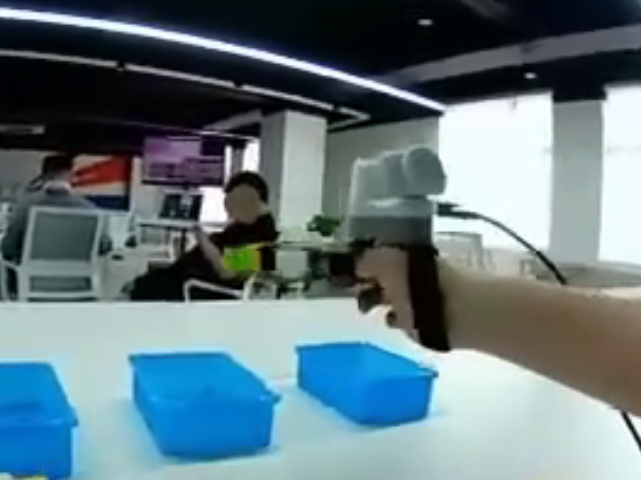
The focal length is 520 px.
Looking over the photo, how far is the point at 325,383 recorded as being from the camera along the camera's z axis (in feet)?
2.003

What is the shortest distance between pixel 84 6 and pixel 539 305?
150.39 inches

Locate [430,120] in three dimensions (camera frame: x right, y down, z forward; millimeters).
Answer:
(1170, -1239, 5198)

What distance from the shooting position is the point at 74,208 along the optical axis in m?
2.555

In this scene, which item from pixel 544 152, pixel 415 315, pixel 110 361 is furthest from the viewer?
pixel 544 152

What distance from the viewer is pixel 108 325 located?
886 millimetres

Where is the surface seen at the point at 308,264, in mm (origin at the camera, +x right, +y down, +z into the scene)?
(-9, 19, 393)

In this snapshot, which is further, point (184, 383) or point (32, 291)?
point (32, 291)

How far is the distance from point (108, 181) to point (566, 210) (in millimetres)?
4405

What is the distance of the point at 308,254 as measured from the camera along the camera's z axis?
0.397m

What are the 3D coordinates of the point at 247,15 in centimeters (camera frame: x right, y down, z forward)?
(-50.5, -169.8, 358.5)

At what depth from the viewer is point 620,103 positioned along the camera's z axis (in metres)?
3.952

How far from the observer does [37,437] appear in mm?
324

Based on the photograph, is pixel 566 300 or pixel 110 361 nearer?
pixel 566 300

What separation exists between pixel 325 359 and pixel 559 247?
4459mm

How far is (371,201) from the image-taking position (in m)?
0.382

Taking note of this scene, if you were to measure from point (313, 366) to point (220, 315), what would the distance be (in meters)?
0.497

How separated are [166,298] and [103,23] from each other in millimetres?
2281

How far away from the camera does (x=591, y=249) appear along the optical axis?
423.4 cm

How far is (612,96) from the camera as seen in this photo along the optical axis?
4.011m

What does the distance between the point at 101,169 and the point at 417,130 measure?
3260 millimetres

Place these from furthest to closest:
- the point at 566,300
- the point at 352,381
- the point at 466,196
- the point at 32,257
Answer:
the point at 466,196 > the point at 32,257 > the point at 352,381 > the point at 566,300

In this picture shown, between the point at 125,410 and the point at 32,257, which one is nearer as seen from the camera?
the point at 125,410
